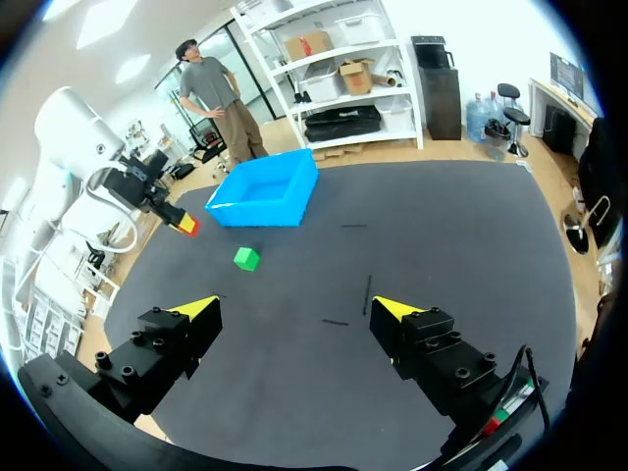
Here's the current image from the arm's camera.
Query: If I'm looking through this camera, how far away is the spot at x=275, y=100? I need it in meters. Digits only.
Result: 3.204
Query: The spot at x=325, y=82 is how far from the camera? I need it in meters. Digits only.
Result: 1.297
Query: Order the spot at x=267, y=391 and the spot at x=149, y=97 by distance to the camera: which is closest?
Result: spot at x=267, y=391
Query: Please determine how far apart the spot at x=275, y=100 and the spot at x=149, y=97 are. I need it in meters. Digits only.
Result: 3.044
